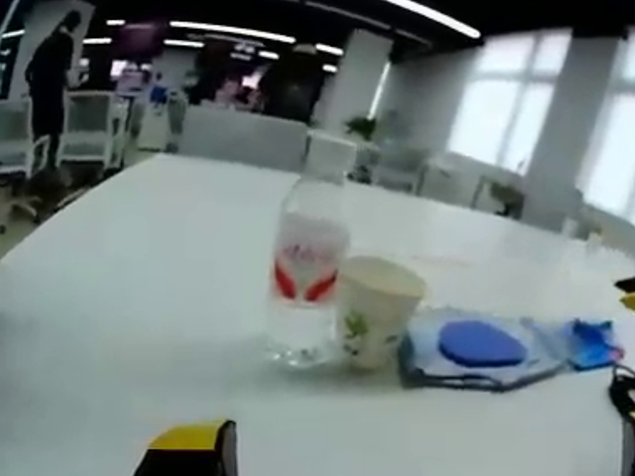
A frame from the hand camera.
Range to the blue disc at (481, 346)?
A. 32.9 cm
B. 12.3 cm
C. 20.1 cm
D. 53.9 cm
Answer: A
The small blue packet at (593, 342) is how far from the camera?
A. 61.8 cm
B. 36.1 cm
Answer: B
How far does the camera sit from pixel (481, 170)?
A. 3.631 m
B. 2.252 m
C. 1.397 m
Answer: A
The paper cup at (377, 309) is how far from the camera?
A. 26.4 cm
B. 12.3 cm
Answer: A
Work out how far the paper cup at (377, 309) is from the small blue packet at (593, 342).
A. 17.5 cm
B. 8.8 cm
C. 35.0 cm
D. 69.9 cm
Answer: C
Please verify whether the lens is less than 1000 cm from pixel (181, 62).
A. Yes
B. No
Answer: A
